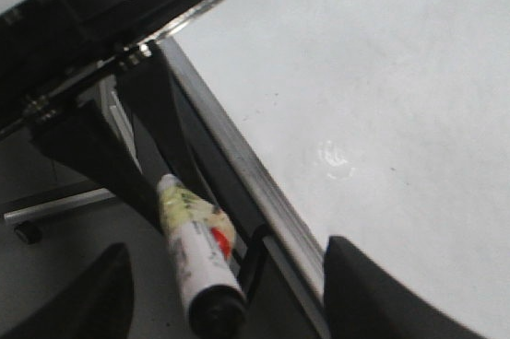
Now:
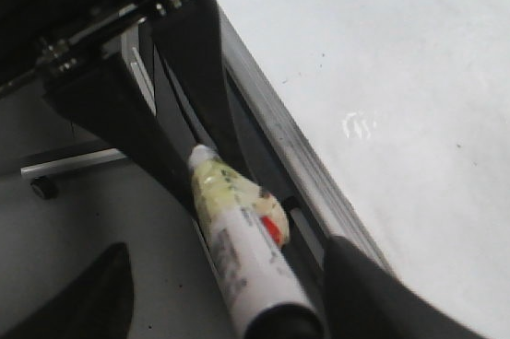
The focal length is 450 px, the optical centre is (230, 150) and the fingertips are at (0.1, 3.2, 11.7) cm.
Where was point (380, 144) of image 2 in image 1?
[328, 170]
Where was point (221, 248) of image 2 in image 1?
[176, 252]
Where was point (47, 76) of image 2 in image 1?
[33, 124]
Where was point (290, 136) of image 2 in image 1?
[252, 168]
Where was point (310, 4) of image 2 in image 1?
[263, 50]
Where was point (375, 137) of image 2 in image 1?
[324, 165]
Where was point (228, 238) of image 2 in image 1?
[181, 244]
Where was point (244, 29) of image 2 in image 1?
[208, 74]
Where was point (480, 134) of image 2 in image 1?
[410, 158]
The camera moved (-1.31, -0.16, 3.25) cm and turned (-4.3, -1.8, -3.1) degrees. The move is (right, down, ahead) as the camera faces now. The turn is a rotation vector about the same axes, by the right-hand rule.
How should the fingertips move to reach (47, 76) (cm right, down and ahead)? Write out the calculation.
Match in image 1: (33, 124)
Lens distortion: small, but the parallax is too slight for a reliable depth
Depth ≈ 13.3 cm
Right of the camera = (x − centre x) × depth ÷ focal length = (47 − 230) × 13.3 ÷ 450 = -5.4 cm
Down from the camera = (y − centre y) × depth ÷ focal length = (76 − 150) × 13.3 ÷ 450 = -2.2 cm
Offset = (right, down, depth) − fingertips = (-5.4, -2.2, 13.3) − (0.1, 3.2, 11.7) = (-5.5, -5.4, 1.6) cm
Would closing now pinch that exact spot? no
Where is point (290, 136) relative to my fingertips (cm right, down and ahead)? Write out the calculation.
Match in image 1: (252, 168)
Lens distortion: small
With the camera's turn undone = (252, 168) rotated by (4.3, 1.8, 3.1) degrees = (266, 136)
Shift in x = 266 − 290 = -24 px
Pixels from centre = 266 − 230 = 36 px
Depth = (focal length × move right − pixels from centre × move ahead) ÷ shift = (450 × (-1.31) − 36 × 3.25) ÷ (-24) = (-589.5 − 117) ÷ (-24) = -706.5 ÷ (-24) = 29.4 cm
Right of the camera = (x − centre x) × depth ÷ focal length = (290 − 230) × 29.4 ÷ 450 = 3.9 cm
Down from the camera = (y − centre y) × depth ÷ focal length = (136 − 150) × 29.4 ÷ 450 = -0.9 cm
Offset = (right, down, depth) − fingertips = (3.9, -0.9, 29.4) − (0.1, 3.2, 11.7) = (3.8, -4.1, 17.7) cm
Would closing now pinch that exact spot? no
